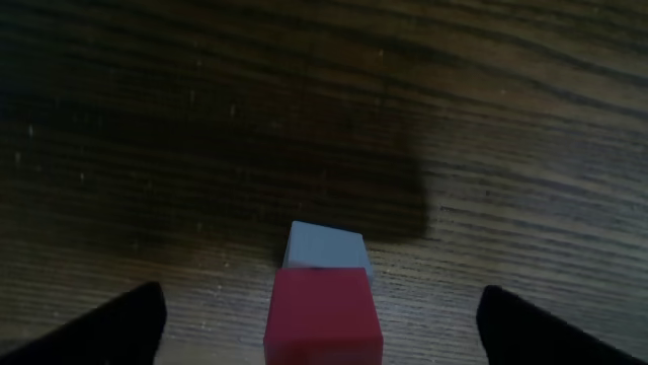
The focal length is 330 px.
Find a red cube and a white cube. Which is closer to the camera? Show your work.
Red cube: pixel (324, 316), depth ≈ 7.6 cm
White cube: pixel (324, 246), depth ≈ 10.7 cm
Comparison: 7.6 < 10.7
Closer: red cube
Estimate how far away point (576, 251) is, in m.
0.125
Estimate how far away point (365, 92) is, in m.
0.105
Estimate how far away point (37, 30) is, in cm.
9.6
